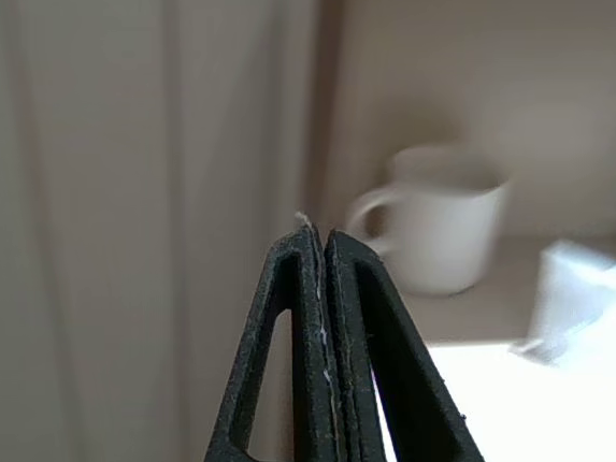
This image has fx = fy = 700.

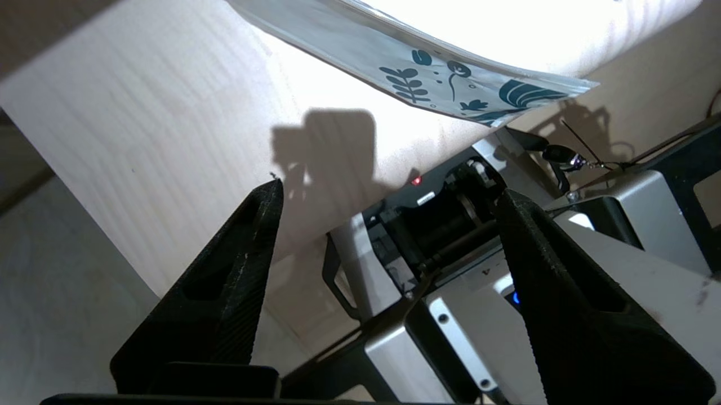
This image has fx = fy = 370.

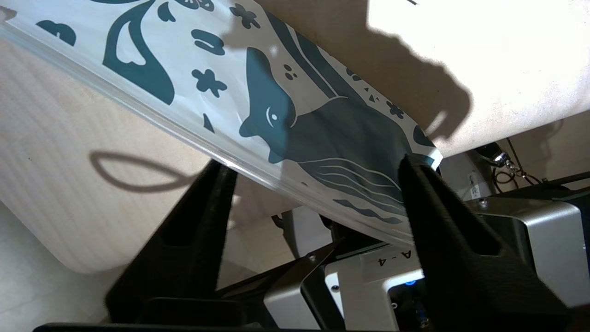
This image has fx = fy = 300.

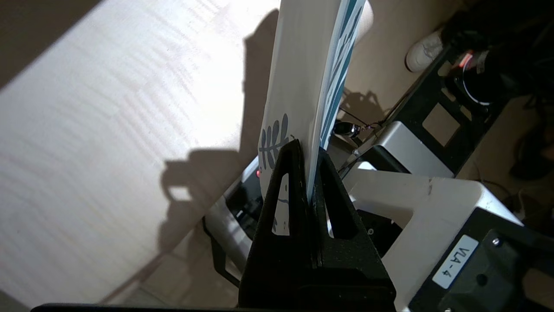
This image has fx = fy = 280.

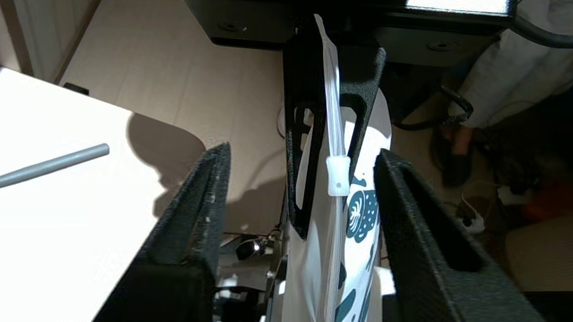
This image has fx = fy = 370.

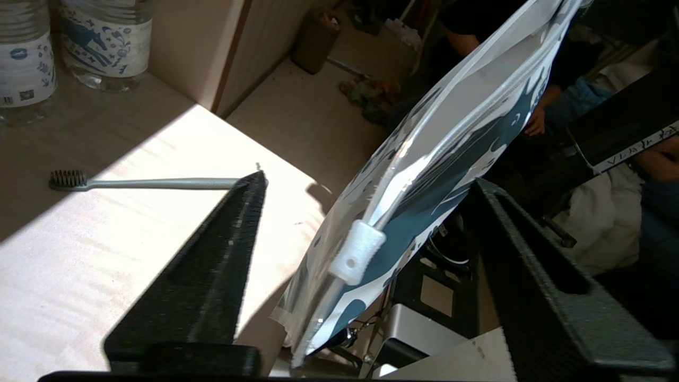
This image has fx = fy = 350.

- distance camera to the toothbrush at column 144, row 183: 11.7 inches
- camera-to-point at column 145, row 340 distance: 2.5 inches
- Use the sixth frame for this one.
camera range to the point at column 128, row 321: 2.6 inches
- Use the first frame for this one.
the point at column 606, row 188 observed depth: 26.3 inches
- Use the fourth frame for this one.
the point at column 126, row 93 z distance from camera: 10.4 inches
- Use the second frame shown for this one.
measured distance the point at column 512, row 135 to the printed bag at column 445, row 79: 22.9 inches
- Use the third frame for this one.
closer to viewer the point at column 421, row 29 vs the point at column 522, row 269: The point at column 522, row 269
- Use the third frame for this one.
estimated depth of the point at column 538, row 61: 6.4 inches
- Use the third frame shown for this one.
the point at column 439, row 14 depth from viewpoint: 6.1 inches
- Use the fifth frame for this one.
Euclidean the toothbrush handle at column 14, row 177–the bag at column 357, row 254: 11.5 inches
